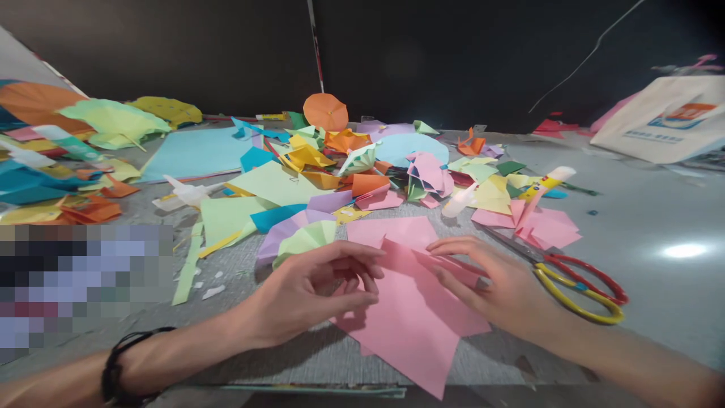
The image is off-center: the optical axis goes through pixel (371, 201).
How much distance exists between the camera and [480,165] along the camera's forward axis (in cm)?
51.4

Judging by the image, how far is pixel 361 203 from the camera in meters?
0.351

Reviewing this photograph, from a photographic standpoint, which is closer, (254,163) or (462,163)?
(254,163)

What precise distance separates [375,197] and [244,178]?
0.799ft

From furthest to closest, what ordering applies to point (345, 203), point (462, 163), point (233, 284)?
point (462, 163) > point (345, 203) > point (233, 284)

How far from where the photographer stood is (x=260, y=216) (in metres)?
0.285

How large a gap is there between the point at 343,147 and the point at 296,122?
0.769 feet

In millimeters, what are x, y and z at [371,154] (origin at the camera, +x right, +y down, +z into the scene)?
(0, -120, 350)

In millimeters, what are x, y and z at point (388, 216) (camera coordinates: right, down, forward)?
(32, 37, 335)

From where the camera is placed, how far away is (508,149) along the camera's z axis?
0.612 m

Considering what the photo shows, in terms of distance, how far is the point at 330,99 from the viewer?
564 mm

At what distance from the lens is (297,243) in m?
0.228

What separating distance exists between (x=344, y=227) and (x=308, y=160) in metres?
0.235

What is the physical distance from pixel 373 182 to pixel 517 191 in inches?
13.73

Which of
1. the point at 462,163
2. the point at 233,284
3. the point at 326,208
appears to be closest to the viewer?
the point at 233,284

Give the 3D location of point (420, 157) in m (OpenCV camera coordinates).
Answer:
(0.105, -0.124, 0.392)

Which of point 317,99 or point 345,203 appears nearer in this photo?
point 345,203

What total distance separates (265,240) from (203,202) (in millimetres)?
125

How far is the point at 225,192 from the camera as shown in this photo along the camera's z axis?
0.360 meters

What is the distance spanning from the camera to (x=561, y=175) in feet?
1.075

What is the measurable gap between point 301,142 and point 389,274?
0.429m

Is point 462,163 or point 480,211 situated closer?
point 480,211

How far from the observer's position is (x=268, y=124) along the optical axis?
650 millimetres
